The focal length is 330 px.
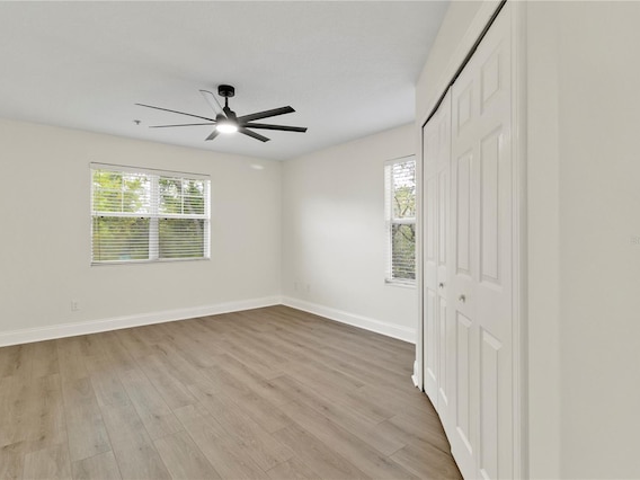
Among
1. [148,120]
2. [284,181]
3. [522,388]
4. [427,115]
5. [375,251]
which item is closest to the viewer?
[522,388]

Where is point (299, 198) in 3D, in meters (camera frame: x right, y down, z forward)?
(-0.37, -0.72, 5.78)

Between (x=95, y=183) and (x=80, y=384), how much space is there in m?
2.72

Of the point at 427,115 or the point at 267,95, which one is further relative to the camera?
the point at 267,95

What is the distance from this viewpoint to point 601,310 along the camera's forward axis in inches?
32.4

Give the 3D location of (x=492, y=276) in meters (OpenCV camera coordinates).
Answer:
(0.70, 0.15, 1.36)

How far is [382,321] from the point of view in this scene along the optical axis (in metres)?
4.35

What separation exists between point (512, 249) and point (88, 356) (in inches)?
159

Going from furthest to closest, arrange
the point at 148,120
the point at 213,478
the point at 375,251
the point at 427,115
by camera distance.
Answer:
1. the point at 375,251
2. the point at 148,120
3. the point at 427,115
4. the point at 213,478

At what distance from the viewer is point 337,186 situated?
5072 mm

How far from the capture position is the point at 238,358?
134 inches

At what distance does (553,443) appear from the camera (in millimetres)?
975

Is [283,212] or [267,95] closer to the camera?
[267,95]

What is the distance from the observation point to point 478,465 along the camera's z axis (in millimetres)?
1495

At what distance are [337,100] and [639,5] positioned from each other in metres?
2.82

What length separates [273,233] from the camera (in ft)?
20.0

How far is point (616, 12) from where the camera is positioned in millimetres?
772

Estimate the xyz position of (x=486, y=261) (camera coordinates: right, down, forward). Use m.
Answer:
(0.71, 0.09, 1.43)

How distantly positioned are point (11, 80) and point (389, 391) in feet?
13.8

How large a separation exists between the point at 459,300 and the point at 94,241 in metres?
4.57

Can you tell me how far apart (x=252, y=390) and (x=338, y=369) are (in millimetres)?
855

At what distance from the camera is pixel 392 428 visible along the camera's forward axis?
7.09ft

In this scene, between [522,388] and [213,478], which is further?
[213,478]
